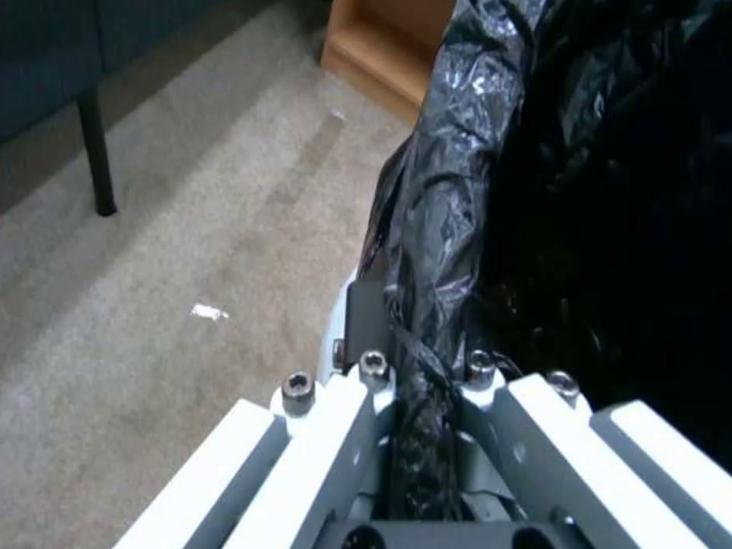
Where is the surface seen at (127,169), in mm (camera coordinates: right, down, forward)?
(-413, -137, 659)

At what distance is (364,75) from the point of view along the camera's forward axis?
1.01 metres

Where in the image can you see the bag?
[460,189]

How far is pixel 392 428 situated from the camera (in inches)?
3.65

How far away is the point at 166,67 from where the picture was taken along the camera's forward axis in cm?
82.7

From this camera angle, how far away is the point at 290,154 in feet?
2.68

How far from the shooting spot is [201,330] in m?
0.56

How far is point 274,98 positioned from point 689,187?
85.5 centimetres

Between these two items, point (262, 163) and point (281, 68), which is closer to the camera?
point (262, 163)

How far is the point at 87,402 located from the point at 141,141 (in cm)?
39.0

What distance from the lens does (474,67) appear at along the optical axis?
0.12 meters

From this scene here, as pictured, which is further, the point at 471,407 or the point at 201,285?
the point at 201,285

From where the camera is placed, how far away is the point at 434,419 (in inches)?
3.44

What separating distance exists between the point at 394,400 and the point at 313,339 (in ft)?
1.75

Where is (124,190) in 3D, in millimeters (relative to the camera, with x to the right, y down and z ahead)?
(-404, -106, 636)

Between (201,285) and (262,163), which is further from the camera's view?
(262,163)

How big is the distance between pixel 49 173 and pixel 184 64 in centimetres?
35.3

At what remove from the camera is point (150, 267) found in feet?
1.91
